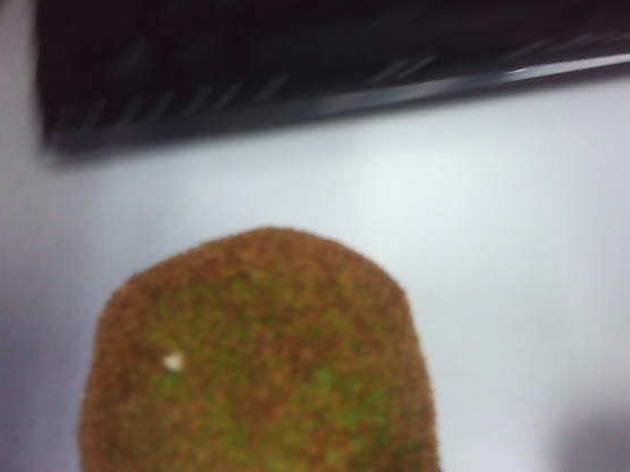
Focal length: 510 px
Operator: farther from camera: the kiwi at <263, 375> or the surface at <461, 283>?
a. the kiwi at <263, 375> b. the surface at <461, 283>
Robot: b
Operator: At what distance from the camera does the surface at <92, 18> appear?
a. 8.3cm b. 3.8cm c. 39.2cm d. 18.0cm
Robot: d
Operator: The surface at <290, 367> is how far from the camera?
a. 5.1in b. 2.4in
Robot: b
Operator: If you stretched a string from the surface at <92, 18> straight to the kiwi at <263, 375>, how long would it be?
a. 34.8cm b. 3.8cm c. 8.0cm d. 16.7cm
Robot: d
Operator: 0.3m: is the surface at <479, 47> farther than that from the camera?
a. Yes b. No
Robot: b
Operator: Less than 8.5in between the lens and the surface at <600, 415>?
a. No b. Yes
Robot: b
